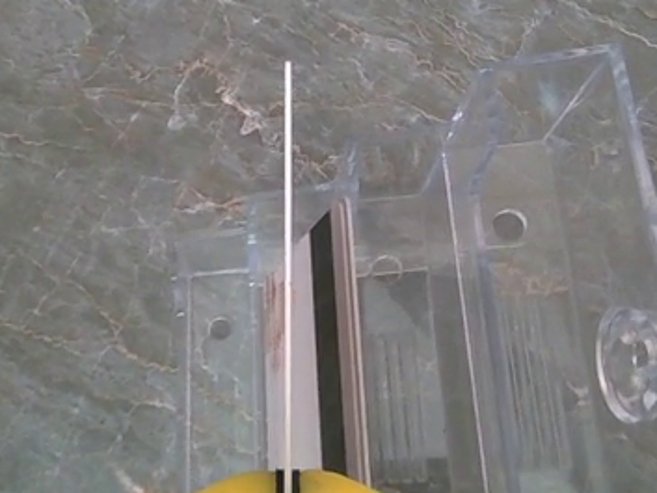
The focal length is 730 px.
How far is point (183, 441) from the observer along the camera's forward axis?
20.5 cm

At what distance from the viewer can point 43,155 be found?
0.790 feet

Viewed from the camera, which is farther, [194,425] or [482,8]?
[482,8]

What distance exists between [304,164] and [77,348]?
0.090m

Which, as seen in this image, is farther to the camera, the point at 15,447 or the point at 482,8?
the point at 482,8

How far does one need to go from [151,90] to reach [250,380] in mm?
106

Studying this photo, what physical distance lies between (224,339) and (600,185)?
12.0cm

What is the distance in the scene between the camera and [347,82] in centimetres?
23.9

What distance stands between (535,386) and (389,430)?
0.136ft

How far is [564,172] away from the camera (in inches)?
8.73

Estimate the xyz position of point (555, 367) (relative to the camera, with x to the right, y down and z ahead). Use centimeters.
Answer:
(6.2, 3.3, 20.3)

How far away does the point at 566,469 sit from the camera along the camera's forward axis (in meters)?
0.194

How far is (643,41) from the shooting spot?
0.234 m

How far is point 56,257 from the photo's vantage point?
8.95 inches

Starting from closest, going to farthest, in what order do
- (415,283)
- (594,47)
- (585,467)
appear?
(585,467), (415,283), (594,47)

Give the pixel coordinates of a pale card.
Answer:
(287,335)

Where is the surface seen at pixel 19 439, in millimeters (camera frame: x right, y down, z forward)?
(-90, 57, 209)

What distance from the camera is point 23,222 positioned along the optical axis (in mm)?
233
